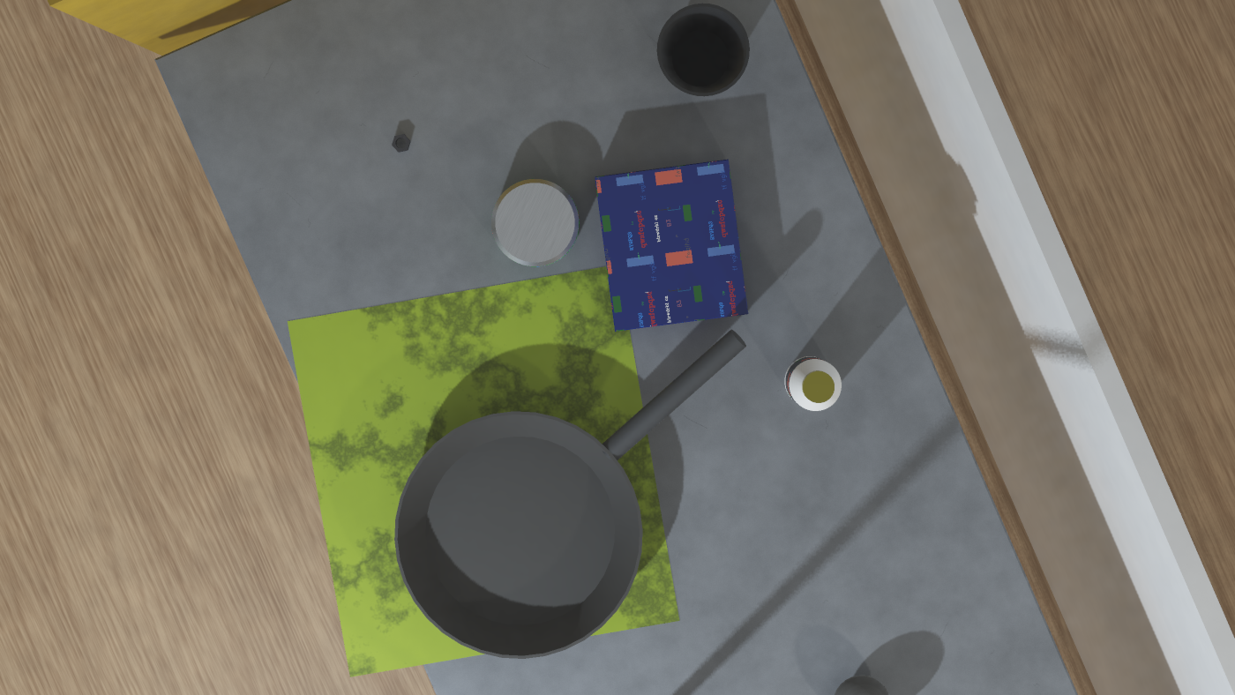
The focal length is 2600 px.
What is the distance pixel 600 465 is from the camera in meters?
2.531

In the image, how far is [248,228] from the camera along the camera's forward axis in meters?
2.545

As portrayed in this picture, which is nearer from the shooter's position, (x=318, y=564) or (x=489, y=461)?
(x=489, y=461)

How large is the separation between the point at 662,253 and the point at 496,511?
30.2 cm

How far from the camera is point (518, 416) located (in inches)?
98.78

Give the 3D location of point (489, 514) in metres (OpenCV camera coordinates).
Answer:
(-0.126, 0.164, 2.550)

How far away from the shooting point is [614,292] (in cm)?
250.9

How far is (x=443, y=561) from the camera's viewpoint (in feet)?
8.370

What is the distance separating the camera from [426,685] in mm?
3408

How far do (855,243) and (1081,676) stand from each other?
1079 millimetres

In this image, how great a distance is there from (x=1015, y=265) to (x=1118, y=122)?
980 millimetres

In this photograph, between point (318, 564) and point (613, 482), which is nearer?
point (613, 482)

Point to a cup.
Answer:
[703,49]

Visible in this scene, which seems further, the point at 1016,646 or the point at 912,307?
the point at 912,307

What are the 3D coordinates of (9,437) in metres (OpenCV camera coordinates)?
(-0.796, 0.118, 3.399)

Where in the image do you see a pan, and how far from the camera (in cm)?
(530, 524), 255.0 cm

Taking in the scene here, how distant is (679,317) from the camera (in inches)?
98.82

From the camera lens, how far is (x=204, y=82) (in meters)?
2.541

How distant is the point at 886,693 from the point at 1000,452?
822 mm
